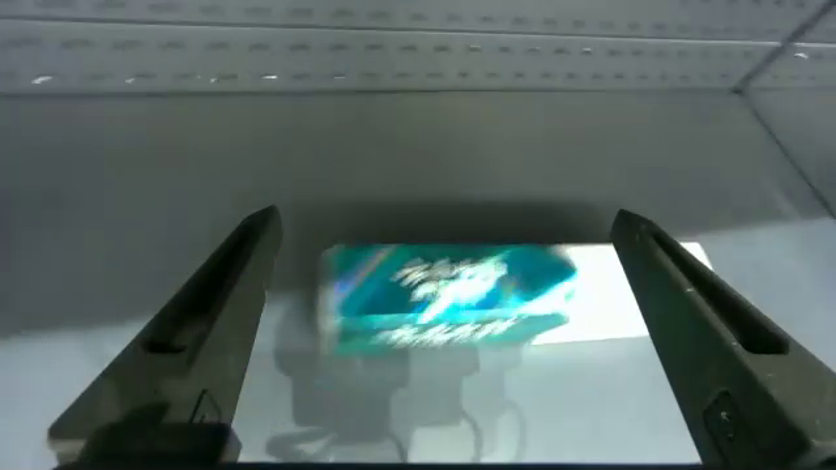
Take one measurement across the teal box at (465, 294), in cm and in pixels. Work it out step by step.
Physical size ≈ 12.1 cm
Endpoints: (320, 299), (573, 291)
Apparent size = sqrt((573 - 320)^2 + (299 - 291)^2) = 253 px
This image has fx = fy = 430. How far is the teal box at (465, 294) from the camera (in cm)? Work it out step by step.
Distance from the camera = focal length * physical size / apparent size = 430 * 12.1 / 253 = 20.6 cm
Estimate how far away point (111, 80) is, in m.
0.292
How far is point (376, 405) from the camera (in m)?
0.222
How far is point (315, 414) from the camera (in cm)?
21.5
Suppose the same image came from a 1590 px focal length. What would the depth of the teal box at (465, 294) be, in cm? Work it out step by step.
Distance from the camera = focal length * physical size / apparent size = 1590 * 12.1 / 253 = 76.0 cm
